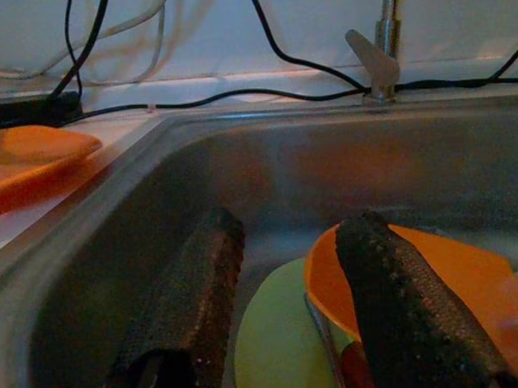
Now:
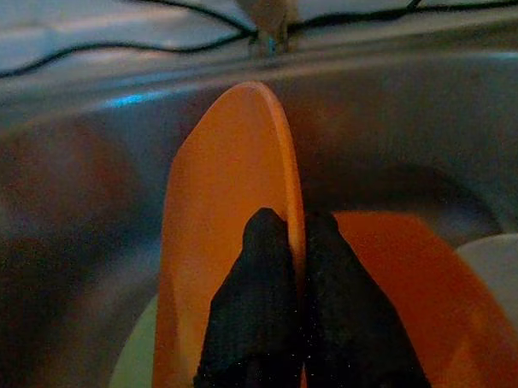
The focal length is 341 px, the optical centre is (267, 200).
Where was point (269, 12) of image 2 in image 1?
[387, 74]
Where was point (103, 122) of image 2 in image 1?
[259, 139]
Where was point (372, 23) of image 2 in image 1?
[459, 88]
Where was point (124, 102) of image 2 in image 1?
[274, 126]
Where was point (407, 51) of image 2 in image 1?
[490, 108]
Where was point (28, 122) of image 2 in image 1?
[214, 133]
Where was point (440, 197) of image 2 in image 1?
[515, 230]
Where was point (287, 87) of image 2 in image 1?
[389, 128]
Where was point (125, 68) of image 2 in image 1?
[271, 107]
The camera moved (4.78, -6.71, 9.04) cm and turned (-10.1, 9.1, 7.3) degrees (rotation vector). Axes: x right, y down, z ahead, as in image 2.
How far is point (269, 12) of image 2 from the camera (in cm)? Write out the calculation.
In image 1: (387, 74)
Lens distortion: small
With the camera's turn undone = (387, 74) rotated by (10.1, -9.1, -7.3) degrees = (315, -5)
Parallax in x = 315 - 269 = 46 px
Pixels from centre = 315 - 267 = 48 px
Depth = (focal length * move right - pixels from centre * move ahead) / parallax = (341 * 4.78 - 48 * 9.04) / 46 = (1629.98 - 433.92) / 46 = 1196.06 / 46 = 26.0 cm
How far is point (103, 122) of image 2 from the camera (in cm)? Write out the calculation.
In image 1: (259, 139)
Lens distortion: small
With the camera's turn undone = (259, 139) rotated by (10.1, -9.1, -7.3) degrees = (190, 78)
Parallax in x = 190 - 103 = 87 px
Pixels from centre = 190 - 267 = -77 px
Depth = (focal length * move right - pixels from centre * move ahead) / parallax = (341 * 4.78 - (-77) * 9.04) / 87 = (1629.98 - (-696.08)) / 87 = 2326.06 / 87 = 26.7 cm
